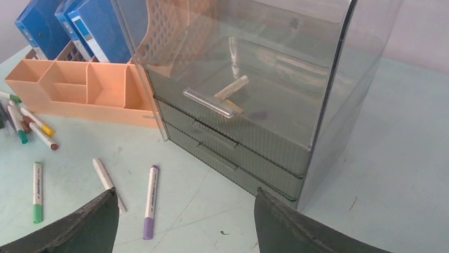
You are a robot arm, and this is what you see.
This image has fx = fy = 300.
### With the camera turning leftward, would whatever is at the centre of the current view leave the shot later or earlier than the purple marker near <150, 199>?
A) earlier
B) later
A

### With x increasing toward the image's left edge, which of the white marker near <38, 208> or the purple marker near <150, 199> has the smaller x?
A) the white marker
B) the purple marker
B

